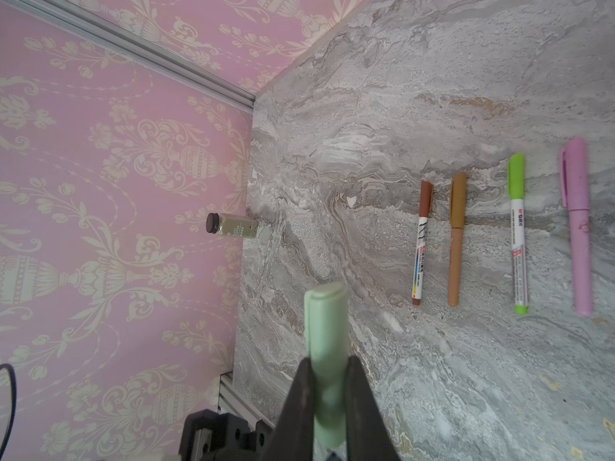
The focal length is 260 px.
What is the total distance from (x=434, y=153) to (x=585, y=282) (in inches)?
7.40

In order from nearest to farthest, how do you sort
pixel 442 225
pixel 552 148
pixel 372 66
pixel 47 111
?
pixel 552 148, pixel 442 225, pixel 372 66, pixel 47 111

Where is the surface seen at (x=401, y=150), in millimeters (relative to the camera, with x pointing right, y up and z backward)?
(132, 104, -345)

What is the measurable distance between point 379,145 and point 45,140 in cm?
62.7

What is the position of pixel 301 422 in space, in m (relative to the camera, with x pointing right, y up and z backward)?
(-0.001, -0.045, -0.067)

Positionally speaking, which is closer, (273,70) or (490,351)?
(490,351)

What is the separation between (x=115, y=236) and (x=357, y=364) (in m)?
0.667

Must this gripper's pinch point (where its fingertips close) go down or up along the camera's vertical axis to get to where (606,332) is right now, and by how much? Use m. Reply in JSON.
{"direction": "down", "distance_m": 0.026}

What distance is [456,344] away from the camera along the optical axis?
0.884 feet

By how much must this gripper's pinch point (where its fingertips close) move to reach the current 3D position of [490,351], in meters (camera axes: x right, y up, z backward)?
(0.174, -0.064, -0.149)

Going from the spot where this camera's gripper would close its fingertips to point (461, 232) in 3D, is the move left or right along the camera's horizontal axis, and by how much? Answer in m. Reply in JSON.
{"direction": "right", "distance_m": 0.160}

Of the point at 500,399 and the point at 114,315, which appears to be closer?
the point at 500,399

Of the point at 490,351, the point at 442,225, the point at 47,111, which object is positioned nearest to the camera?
the point at 490,351

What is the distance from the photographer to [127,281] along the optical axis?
61.0cm

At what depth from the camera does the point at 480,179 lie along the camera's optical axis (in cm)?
26.4

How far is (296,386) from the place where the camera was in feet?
0.261

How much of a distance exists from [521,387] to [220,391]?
0.696 m

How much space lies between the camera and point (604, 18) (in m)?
0.197

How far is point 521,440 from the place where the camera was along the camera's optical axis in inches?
8.66

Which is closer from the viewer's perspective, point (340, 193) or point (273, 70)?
point (340, 193)

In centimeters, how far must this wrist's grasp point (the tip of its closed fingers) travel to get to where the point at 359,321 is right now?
29.9

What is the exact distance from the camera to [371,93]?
398mm

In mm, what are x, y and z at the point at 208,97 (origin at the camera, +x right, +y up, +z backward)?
(-267, 343, -730)

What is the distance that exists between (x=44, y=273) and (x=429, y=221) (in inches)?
26.93

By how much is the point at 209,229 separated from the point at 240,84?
41.0cm

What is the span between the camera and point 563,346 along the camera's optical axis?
202 millimetres

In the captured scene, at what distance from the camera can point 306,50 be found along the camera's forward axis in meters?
0.559
